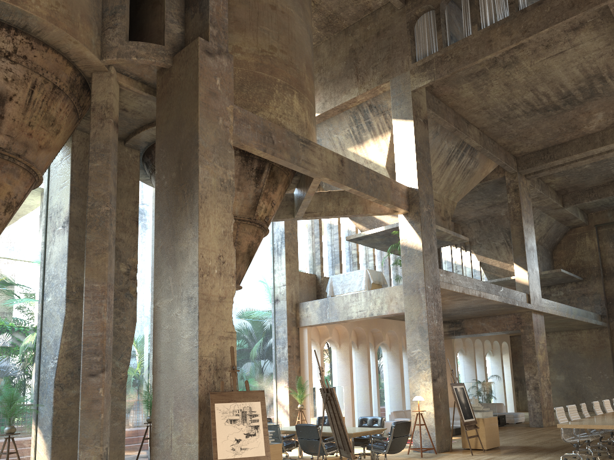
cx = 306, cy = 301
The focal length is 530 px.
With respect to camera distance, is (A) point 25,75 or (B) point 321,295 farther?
(B) point 321,295

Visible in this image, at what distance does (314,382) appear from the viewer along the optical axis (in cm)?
5287

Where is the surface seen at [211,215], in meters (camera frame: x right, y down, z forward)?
(-1.30, -1.16, 7.14)

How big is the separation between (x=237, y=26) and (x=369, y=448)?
8.19 meters

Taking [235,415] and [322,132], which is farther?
[322,132]

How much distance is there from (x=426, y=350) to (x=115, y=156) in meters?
7.81

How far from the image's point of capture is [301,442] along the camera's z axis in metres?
9.84

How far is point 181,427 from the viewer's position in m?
6.78

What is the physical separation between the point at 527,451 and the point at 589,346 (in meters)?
15.7

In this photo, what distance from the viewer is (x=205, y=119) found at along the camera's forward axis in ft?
23.9

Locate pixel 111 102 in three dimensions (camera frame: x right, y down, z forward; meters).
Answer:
(-2.91, -2.97, 7.86)

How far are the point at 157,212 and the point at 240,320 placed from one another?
163 ft

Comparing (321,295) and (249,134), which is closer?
(249,134)

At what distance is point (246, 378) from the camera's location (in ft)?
179

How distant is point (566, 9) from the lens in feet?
35.3

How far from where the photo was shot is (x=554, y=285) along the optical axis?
2615cm

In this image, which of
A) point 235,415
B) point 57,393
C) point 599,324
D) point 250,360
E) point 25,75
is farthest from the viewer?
point 250,360

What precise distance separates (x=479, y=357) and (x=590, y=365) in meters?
5.45

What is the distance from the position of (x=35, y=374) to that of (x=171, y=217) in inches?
1222

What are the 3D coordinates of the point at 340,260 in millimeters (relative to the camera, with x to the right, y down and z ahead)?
(1123, -1359, 17473)

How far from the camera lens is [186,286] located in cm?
703

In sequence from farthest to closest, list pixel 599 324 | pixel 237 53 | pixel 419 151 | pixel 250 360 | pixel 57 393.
pixel 250 360, pixel 599 324, pixel 419 151, pixel 237 53, pixel 57 393

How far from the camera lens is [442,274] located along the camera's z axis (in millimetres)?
13632
